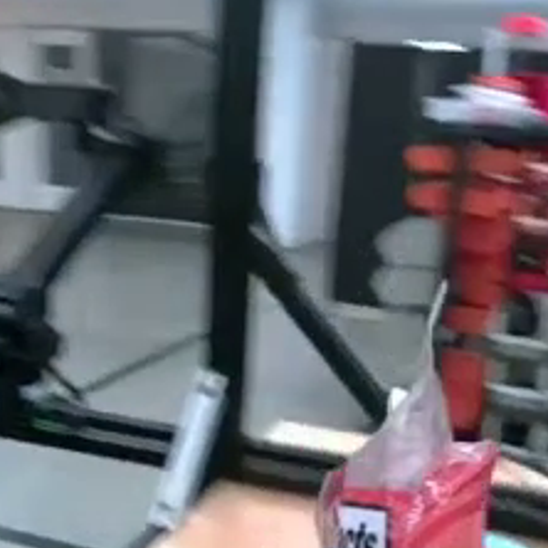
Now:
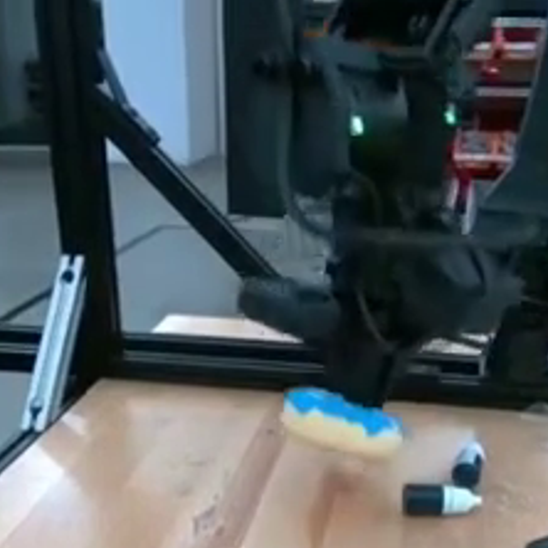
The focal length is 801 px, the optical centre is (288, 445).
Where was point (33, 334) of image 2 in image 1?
[163, 432]
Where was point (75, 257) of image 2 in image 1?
[221, 377]
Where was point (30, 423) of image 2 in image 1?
[161, 519]
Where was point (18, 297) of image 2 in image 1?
[120, 364]
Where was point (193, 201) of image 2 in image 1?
[327, 335]
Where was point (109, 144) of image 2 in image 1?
[257, 279]
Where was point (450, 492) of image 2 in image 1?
out of view
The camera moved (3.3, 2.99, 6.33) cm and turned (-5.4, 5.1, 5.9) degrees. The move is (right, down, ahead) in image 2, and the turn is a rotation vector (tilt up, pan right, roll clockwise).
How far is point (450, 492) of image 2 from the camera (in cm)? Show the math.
In image 1: out of view, so can't triangulate
Depth ~ 49.7 cm
